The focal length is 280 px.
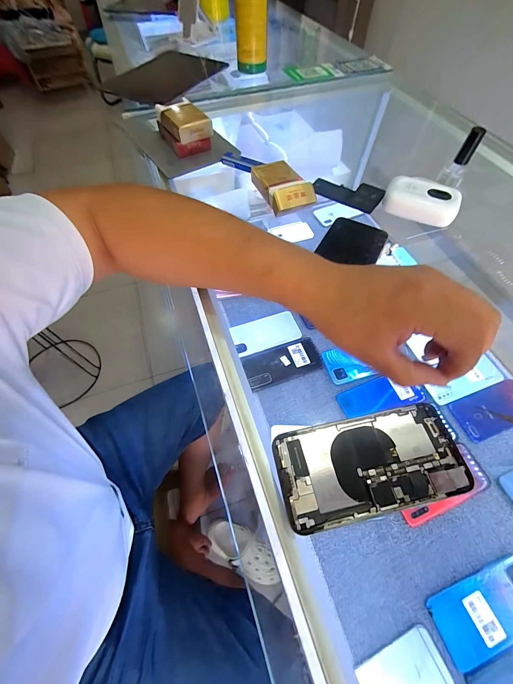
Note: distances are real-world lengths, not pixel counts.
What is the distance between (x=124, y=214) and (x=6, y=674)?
35.3 centimetres

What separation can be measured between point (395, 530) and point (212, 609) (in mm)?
335

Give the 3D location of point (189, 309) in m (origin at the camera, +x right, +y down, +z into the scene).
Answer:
(-0.402, -0.193, 1.667)

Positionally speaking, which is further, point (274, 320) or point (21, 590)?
point (274, 320)

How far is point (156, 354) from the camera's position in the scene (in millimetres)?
1695

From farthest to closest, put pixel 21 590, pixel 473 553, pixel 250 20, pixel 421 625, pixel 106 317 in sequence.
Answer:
pixel 106 317
pixel 250 20
pixel 473 553
pixel 421 625
pixel 21 590

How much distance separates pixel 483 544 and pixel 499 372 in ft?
0.997

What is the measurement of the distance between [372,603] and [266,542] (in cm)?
58.0

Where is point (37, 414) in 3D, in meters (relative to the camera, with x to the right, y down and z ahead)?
(-0.221, 0.073, 0.279)

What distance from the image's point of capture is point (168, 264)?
264mm

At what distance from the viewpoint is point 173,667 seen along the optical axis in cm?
41.4

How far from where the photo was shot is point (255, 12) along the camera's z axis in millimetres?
545

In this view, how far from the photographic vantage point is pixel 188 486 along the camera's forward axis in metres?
0.801

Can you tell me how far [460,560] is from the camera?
404mm

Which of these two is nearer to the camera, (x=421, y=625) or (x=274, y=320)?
(x=421, y=625)

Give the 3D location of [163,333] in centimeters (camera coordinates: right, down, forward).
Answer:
(-56.4, -5.3, 168.3)

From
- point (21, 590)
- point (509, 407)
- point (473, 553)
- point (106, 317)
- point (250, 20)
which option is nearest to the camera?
point (21, 590)

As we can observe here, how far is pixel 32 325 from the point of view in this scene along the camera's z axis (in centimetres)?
25.8

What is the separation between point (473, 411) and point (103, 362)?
1.330 m

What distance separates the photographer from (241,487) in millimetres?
1007

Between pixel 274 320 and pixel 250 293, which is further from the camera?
pixel 274 320

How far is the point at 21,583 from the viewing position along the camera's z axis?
0.213 m

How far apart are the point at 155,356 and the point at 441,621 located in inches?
63.21
